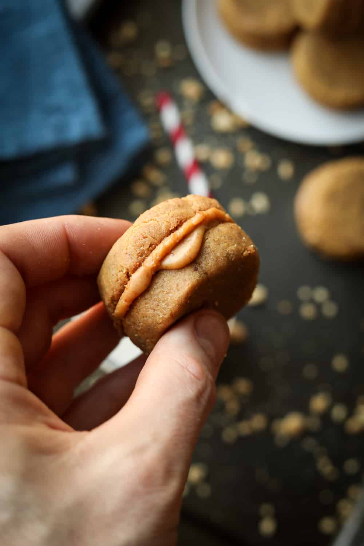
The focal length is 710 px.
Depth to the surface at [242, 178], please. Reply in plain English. Looking through the camera, the surface at [242, 178] is about 39.4 centimeters away.
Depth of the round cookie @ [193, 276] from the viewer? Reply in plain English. The round cookie @ [193, 276] has a depth from the camera of 21.6 centimeters.
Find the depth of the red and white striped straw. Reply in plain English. The camera is separated from the red and white striped straw by 39.2 centimeters.
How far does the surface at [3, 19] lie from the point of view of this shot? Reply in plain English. The surface at [3, 19] lies at roughly 36.9 centimeters from the camera.
